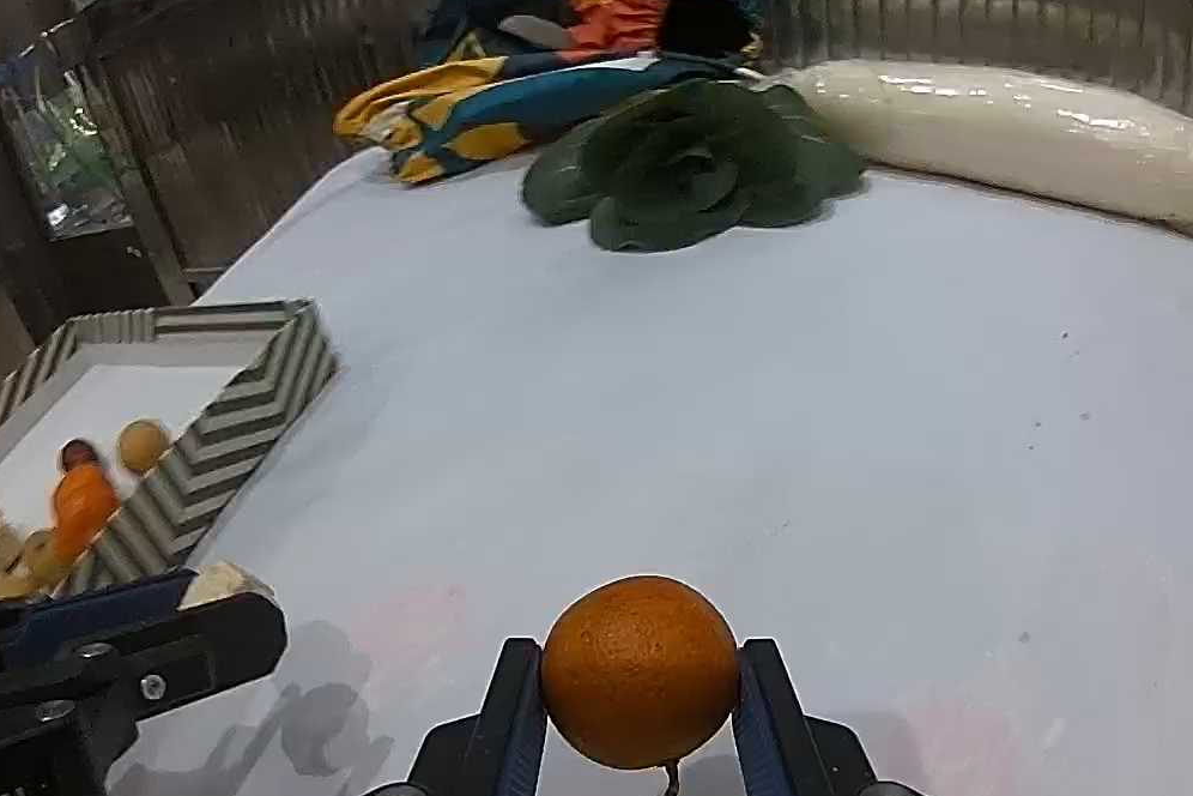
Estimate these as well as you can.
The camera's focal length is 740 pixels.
<question>Would the orange at (642,661) make it through a 16 millimetres-wide passage? (yes/no)</question>
<answer>No</answer>
<question>Which has the lower depth value, the dark green leafy vegetable at (695,157) or the orange at (642,661)?</question>
<answer>orange</answer>
